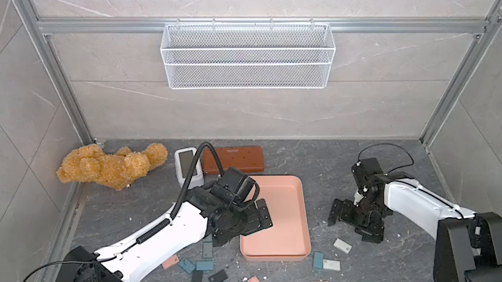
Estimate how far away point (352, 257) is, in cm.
95.9
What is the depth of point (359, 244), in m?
0.985
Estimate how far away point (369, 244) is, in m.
0.984
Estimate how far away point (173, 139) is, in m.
1.237
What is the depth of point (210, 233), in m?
0.619
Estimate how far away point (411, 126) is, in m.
1.245
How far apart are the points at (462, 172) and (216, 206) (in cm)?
88.6
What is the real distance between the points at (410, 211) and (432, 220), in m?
0.064
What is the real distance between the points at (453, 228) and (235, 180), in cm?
36.0
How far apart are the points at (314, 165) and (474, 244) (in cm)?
63.4
